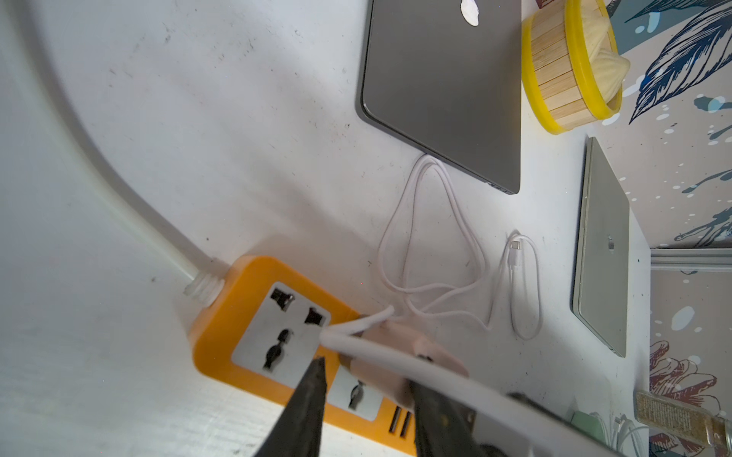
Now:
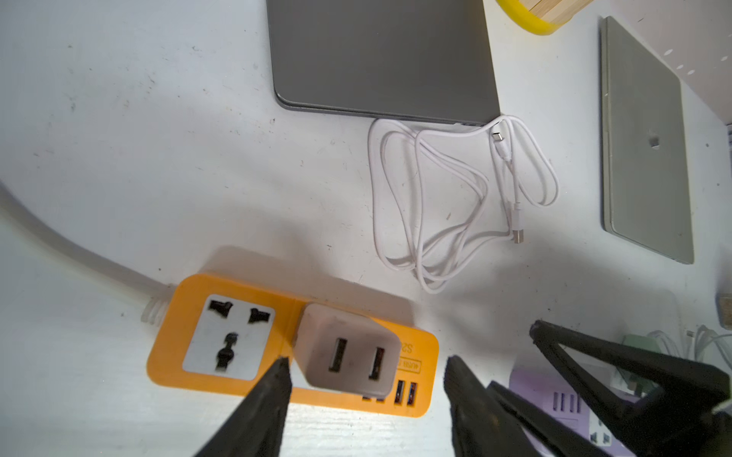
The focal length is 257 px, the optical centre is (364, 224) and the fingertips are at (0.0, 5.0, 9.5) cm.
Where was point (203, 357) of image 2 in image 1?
[254, 351]
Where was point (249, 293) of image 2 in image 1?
[311, 289]
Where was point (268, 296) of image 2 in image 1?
[328, 298]
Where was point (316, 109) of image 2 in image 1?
[386, 129]
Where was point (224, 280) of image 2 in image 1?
[293, 270]
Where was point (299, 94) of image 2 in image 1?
[379, 110]
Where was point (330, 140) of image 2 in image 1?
[390, 161]
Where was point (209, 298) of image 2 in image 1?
[273, 286]
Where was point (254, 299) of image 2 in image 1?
[314, 298]
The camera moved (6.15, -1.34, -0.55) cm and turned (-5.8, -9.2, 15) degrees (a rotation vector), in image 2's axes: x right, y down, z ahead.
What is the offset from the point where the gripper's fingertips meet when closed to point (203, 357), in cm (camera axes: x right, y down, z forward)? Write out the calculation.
Same point in image 1: (254, 351)
Lens distortion: small
Corrected for the turn = (254, 351) rotated by (5.8, 9.2, -15) degrees = (333, 332)
Shift in x = 333 - 203 = 130 px
Pixels from centre = 333 - 364 = -31 px
Depth = (focal length * move right - pixels from centre * move ahead) / shift = (257 * 6.15 - (-31) * (-0.55)) / 130 = (1580.55 - 17.05) / 130 = 1563.5 / 130 = 12.0 cm
Right of the camera ~ -7.5 cm
Down from the camera ~ 5.9 cm
Offset = (right, down, depth) - fingertips = (-7.5, 5.9, 12.0) - (0.0, 5.0, 9.5) = (-7.5, 0.9, 2.5) cm
Would closing now pinch that exact spot? no
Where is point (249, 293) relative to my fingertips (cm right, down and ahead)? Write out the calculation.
Same point in image 1: (311, 289)
Lens distortion: small
Corrected for the turn = (311, 289) rotated by (5.8, 9.2, -15) degrees = (368, 267)
Shift in x = 368 - 249 = 119 px
Pixels from centre = 368 - 364 = 4 px
Depth = (focal length * move right - pixels from centre * move ahead) / shift = (257 * 6.15 - 4 * (-0.55)) / 119 = (1580.55 - (-2.2)) / 119 = 1582.75 / 119 = 13.3 cm
Right of the camera ~ -6.0 cm
Down from the camera ~ 3.3 cm
Offset = (right, down, depth) - fingertips = (-6.0, 3.3, 13.3) - (0.0, 5.0, 9.5) = (-6.0, -1.7, 3.8) cm
Would closing now pinch that exact spot? no
